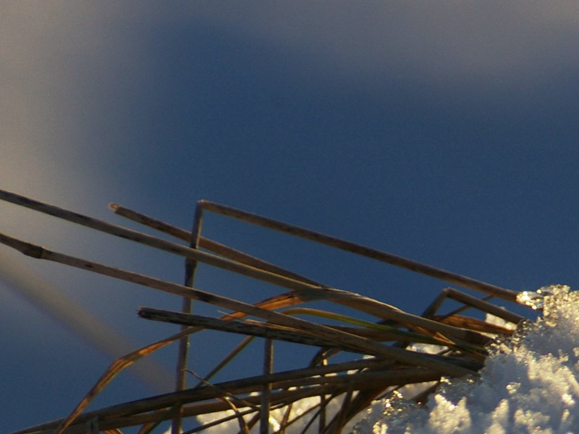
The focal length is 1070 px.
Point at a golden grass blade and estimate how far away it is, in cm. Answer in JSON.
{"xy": [360, 250], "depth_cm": 28.6}
